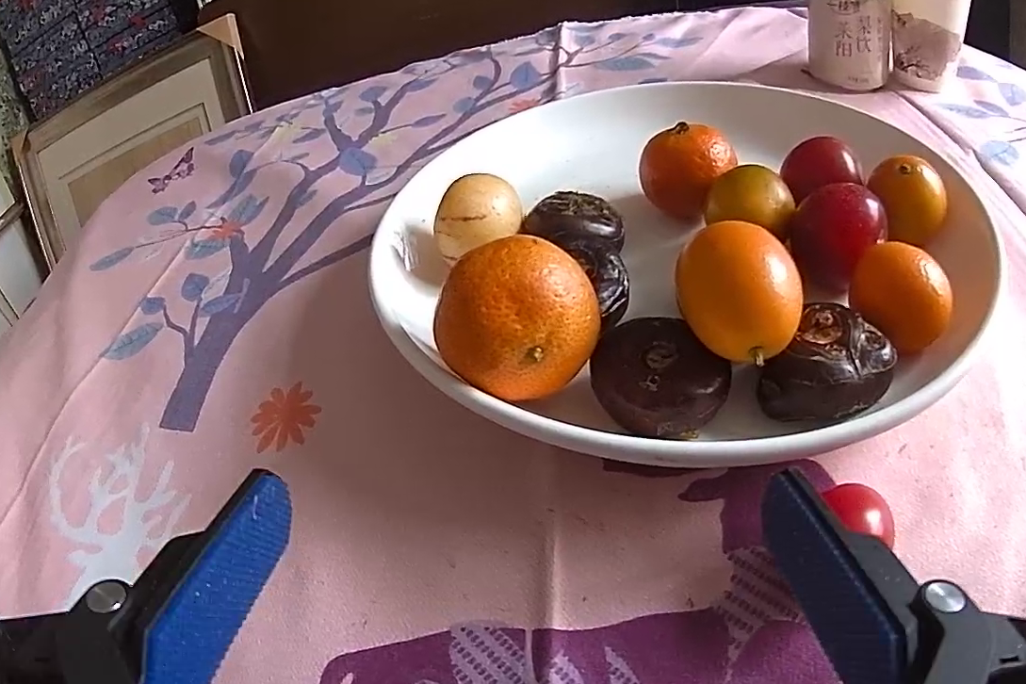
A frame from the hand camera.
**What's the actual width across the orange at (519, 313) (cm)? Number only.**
4.4

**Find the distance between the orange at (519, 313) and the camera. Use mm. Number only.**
149

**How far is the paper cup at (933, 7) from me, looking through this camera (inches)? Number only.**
11.3

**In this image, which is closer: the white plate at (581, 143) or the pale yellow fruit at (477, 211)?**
pale yellow fruit

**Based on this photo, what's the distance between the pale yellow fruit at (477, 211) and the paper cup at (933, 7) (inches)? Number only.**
14.0

